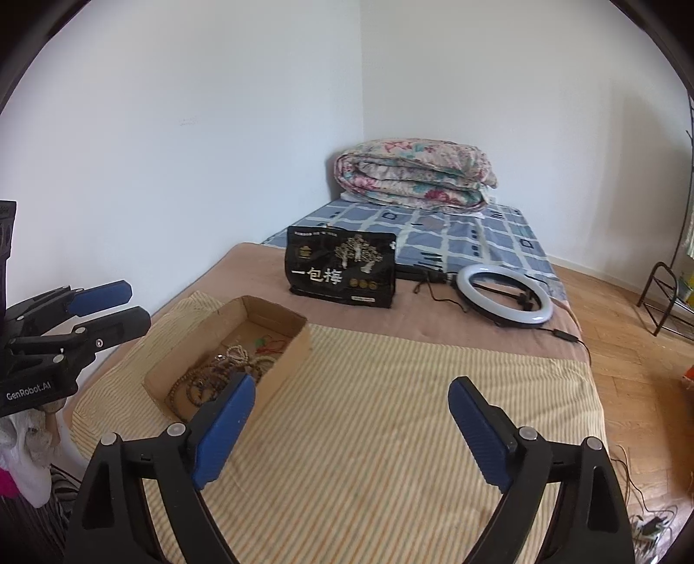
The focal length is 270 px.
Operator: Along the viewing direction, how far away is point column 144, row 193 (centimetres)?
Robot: roughly 44.5 cm
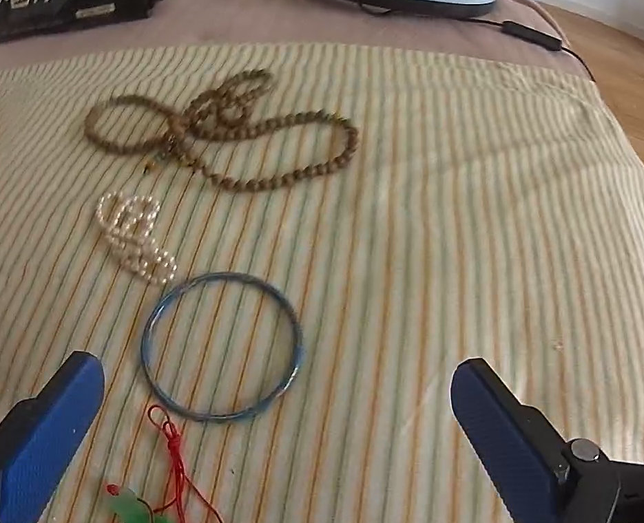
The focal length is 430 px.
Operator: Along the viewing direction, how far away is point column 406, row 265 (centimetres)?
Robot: roughly 20.2 cm
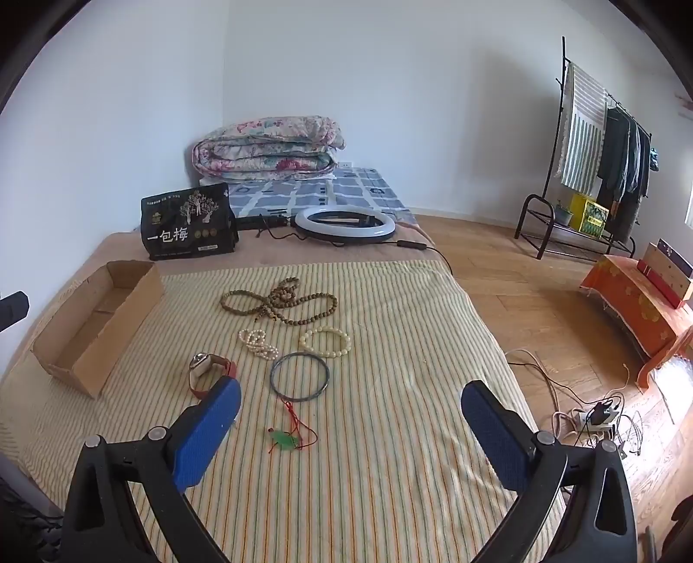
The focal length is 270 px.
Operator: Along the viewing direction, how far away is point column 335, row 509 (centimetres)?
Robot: roughly 18.2 cm
